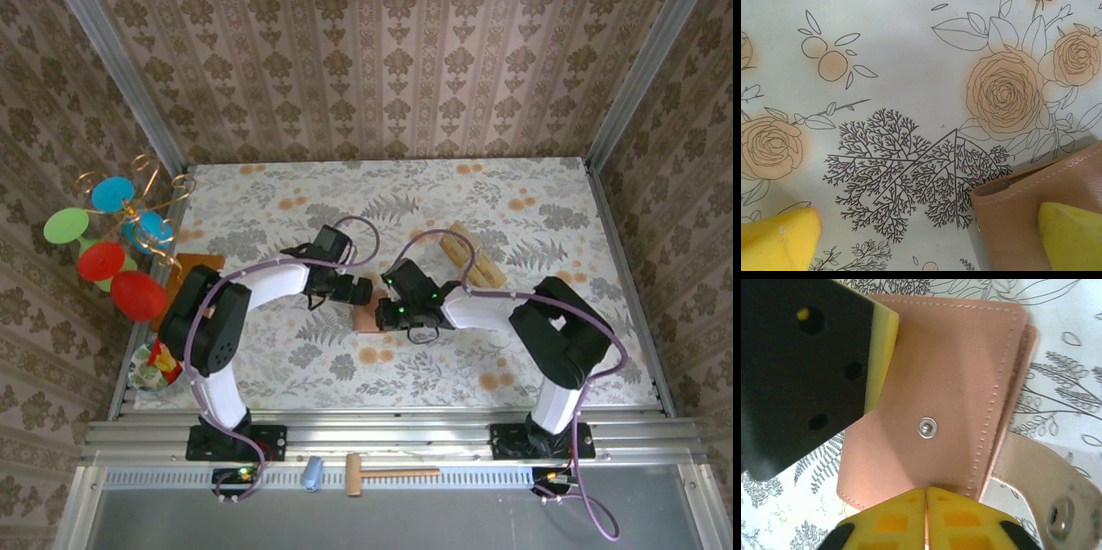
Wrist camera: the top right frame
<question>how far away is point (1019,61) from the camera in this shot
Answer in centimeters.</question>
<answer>10 centimeters.</answer>
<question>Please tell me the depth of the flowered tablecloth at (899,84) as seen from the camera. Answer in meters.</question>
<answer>0.10 meters.</answer>
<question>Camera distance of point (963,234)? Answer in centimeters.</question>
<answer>11 centimeters.</answer>
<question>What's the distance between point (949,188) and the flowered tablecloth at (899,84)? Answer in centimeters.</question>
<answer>5 centimeters.</answer>
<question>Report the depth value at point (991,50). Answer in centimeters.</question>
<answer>10 centimeters.</answer>
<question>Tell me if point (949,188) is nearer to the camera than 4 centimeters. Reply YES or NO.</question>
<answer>NO.</answer>
